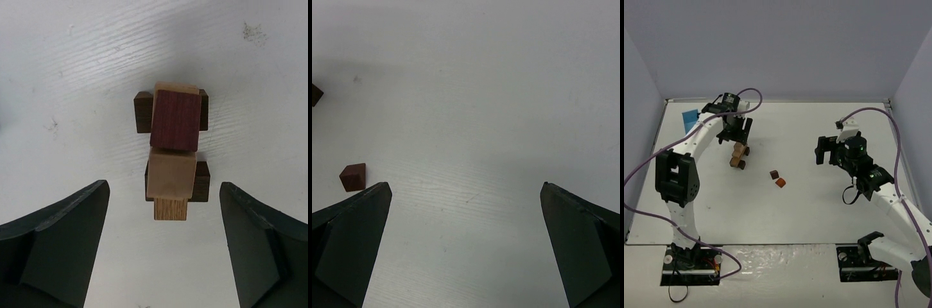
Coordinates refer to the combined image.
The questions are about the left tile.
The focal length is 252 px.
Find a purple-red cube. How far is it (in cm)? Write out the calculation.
Pixel: (176, 119)
Edge pixels: (154, 118), (199, 123)
Span in pixels = √((199 - 154)² + (123 - 118)²) = 45 px
Actual span ≈ 2.9 cm
Distance from the camera = focal length × actual span / span in pixels = 252 × 2.9 / 45 = 16.2 cm
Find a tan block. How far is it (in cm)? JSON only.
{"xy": [171, 176], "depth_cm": 16.0}
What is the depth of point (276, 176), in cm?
26.1
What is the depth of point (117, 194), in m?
0.271
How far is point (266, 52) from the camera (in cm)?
21.2
